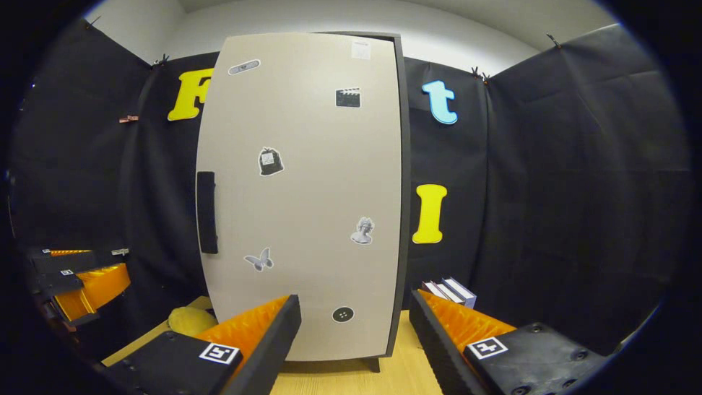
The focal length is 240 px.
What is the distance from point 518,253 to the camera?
31.29 inches

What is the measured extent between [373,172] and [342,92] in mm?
158

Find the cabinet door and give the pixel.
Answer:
(308, 193)

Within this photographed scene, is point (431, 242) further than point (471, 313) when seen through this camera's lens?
Yes

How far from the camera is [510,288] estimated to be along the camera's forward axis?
31.25 inches

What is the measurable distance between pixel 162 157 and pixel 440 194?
1244 millimetres

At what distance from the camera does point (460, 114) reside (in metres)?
1.009

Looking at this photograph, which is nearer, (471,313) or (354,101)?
(471,313)

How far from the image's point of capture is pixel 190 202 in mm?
755

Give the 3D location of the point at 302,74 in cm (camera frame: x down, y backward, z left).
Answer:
(-22.4, -31.9, 7.8)

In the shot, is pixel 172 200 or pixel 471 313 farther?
pixel 172 200

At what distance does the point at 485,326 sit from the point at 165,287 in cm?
114.2

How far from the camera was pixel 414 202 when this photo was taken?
3.262 ft

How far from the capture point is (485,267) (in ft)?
3.197

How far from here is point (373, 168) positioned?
0.368m

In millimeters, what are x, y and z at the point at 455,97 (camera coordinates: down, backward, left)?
(-579, -1008, -542)

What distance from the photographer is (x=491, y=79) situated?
0.967 meters

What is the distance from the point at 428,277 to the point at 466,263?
225 mm
